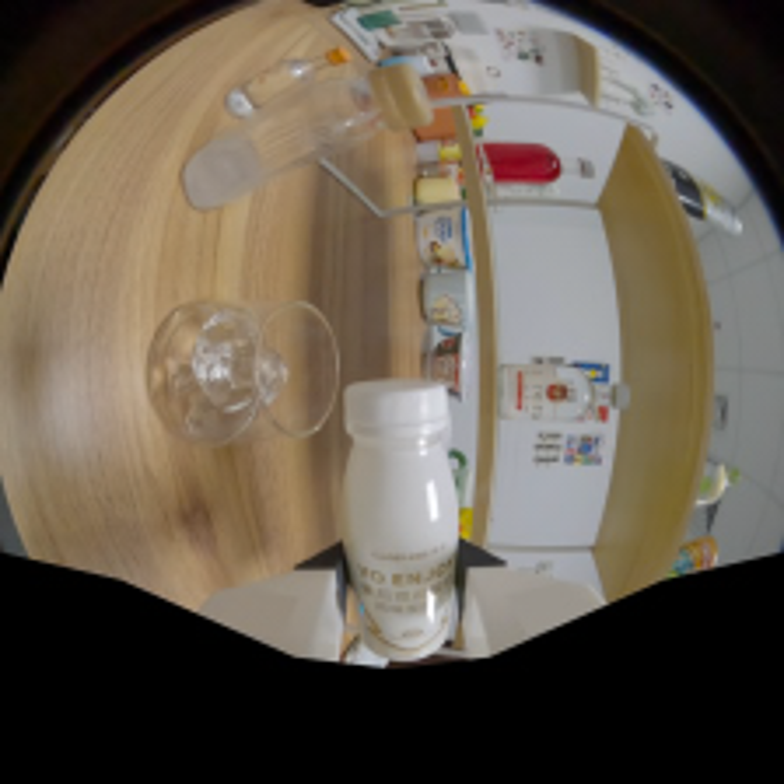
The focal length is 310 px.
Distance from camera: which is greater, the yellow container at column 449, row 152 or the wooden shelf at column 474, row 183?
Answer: the yellow container
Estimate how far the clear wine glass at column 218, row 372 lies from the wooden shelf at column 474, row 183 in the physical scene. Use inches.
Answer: 7.4 inches
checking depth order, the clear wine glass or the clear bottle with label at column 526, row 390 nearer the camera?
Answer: the clear wine glass
